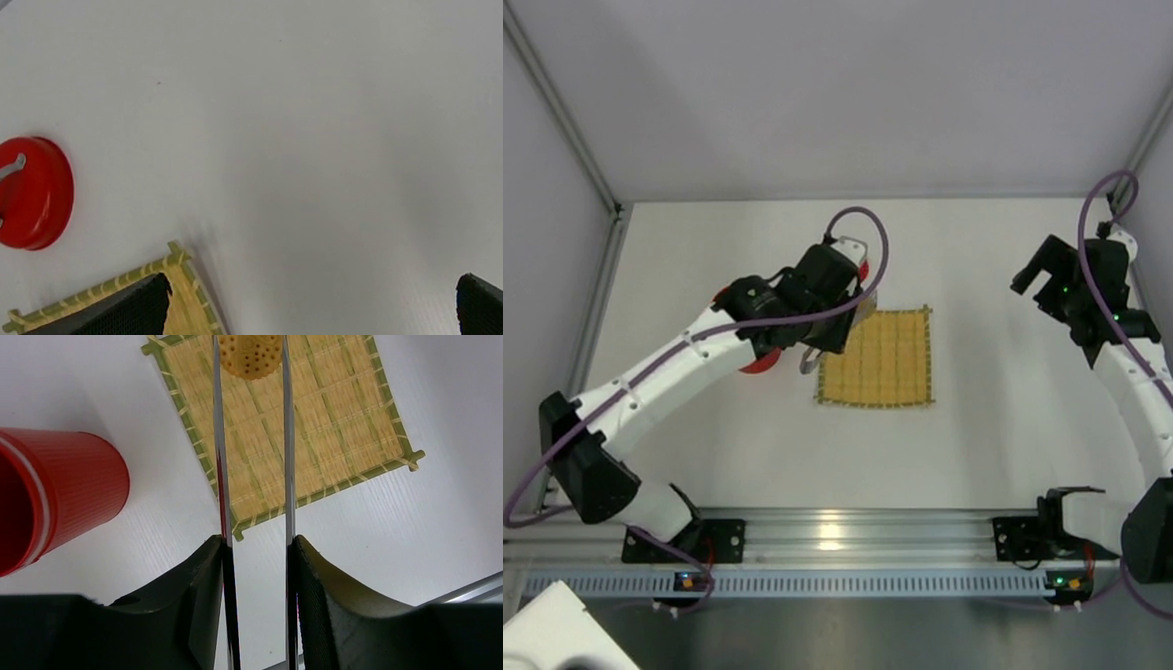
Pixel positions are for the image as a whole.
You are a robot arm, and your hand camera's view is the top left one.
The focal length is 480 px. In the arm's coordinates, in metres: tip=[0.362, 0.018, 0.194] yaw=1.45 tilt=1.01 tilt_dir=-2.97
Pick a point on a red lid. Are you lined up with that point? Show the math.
Red lid: pixel (25, 191)
Spot straight below the gripper: (425, 266)
Gap right in the picture ≈ -0.357 m
Gap up in the picture ≈ 0.060 m
Picture right, in the arm's axes = (cos(yaw), sin(yaw)) = (cos(1.45), sin(1.45)) = (0.121, 0.993)
Picture up, in the arm's axes = (-sin(yaw), cos(yaw)) = (-0.993, 0.121)
Move = gap right * picture right + gap up * picture up = -0.357 * (0.121, 0.993) + 0.060 * (-0.993, 0.121) = (-0.103, -0.347) m
Target = tip + move = (0.362, 0.018) + (-0.103, -0.347) = (0.259, -0.329) m
Length of the move = sqrt((-0.103)^2 + (-0.347)^2) = 0.362 m
Lined up (within 0.02 m)? 0.362 >= 0.02, so no
